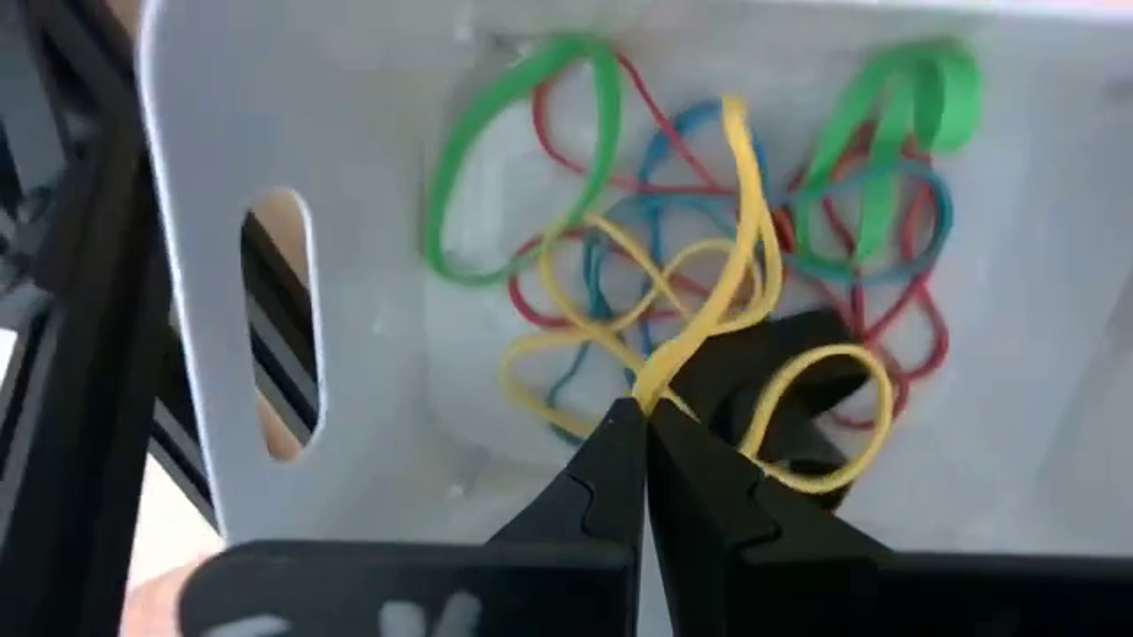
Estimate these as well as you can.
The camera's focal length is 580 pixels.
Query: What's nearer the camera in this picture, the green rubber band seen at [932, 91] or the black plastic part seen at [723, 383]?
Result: the green rubber band
